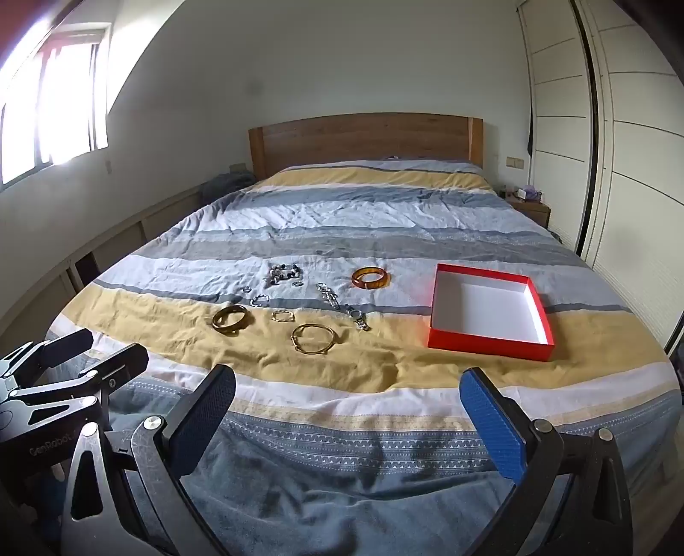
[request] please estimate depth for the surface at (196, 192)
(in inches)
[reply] 72.3 in.
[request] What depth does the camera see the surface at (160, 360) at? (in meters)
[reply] 0.368 m.
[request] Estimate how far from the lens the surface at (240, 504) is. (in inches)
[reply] 7.1 in.
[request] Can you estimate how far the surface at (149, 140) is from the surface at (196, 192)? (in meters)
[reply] 0.677 m.
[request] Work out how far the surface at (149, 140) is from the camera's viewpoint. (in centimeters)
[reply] 120.0 cm.
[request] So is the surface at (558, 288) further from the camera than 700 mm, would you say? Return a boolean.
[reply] False
